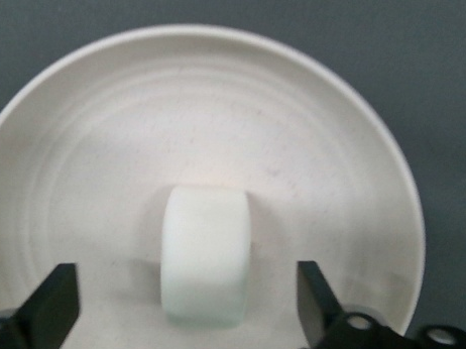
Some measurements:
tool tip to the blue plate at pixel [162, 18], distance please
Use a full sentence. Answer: I don't see the blue plate anywhere in the frame.
Locate the plate with one point. Answer: [39, 127]
